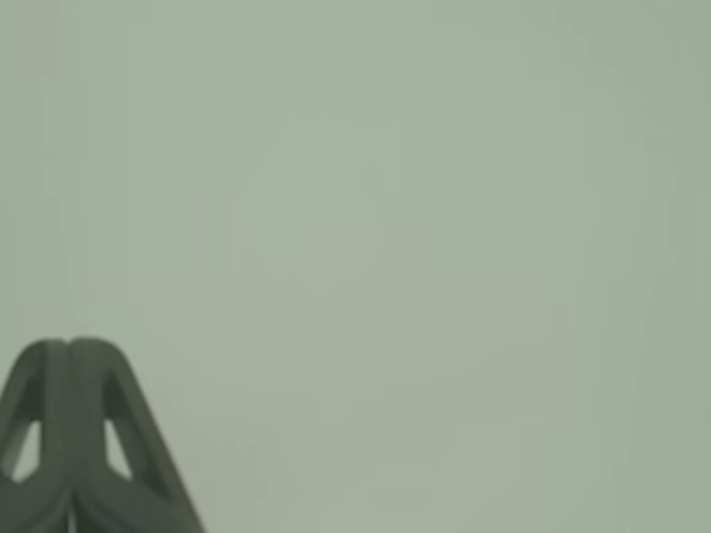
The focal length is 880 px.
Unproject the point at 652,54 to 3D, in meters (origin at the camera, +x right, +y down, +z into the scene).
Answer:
(0.145, -0.109, 0.504)

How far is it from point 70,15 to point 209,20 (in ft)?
0.25

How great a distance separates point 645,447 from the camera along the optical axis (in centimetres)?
67.4

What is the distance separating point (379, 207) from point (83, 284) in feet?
0.66

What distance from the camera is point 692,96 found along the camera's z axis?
1.704ft

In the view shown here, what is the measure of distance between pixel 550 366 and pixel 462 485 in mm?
130

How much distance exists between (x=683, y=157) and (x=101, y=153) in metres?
0.32

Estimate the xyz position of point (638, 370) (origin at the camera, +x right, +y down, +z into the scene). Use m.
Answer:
(0.170, 0.065, 0.631)

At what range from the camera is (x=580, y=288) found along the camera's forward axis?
588mm

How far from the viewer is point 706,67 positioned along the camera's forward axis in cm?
51.1

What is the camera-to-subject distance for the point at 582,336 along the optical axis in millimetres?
610

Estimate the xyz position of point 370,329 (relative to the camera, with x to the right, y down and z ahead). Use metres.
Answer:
(0.007, 0.040, 0.600)

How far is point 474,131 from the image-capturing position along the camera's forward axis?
1.724 ft

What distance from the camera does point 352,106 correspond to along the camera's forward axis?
517 millimetres

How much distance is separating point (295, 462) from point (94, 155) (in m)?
0.28

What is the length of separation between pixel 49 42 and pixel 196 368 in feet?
0.83

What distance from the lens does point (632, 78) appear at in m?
0.51

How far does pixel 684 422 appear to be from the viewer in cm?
66.0

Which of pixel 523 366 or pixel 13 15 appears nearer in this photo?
pixel 13 15
